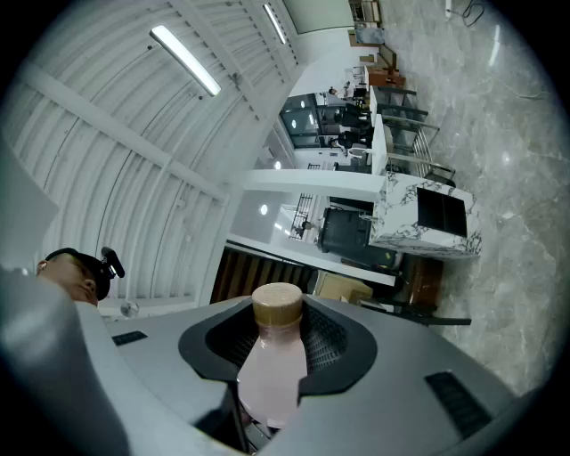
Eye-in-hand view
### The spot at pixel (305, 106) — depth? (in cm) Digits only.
463

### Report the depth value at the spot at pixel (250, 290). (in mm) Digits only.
2478

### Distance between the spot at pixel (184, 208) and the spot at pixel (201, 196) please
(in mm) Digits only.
315

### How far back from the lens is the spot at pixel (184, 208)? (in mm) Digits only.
1589

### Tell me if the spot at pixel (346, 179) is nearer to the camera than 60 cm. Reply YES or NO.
NO

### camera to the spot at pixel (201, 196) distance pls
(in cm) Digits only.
178

